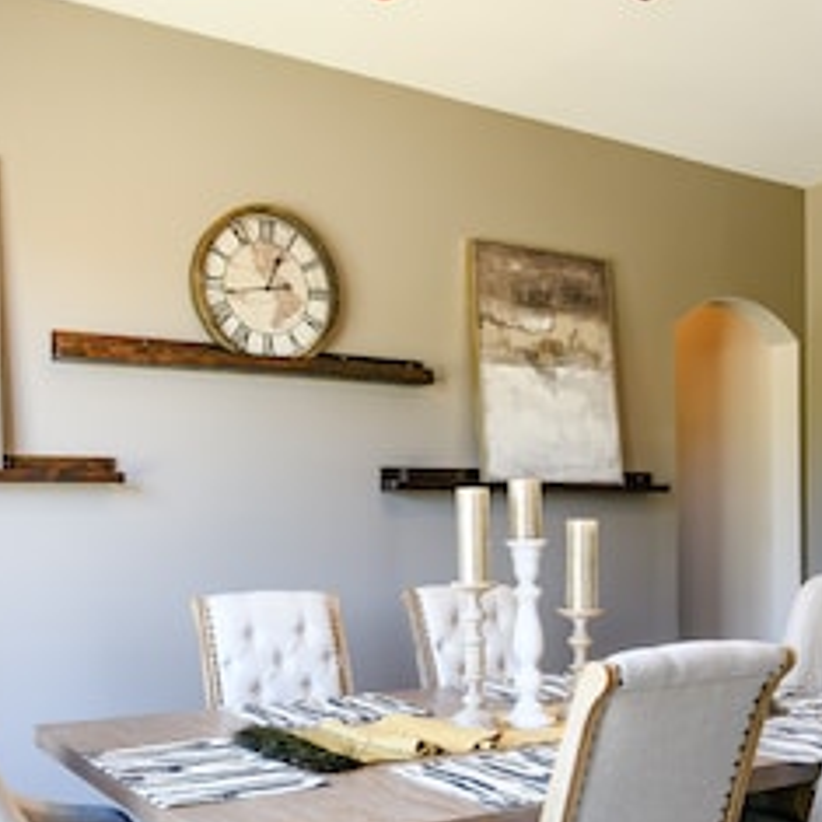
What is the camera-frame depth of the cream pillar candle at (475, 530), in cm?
228.5
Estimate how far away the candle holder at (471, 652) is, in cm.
236.8
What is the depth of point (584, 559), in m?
2.262
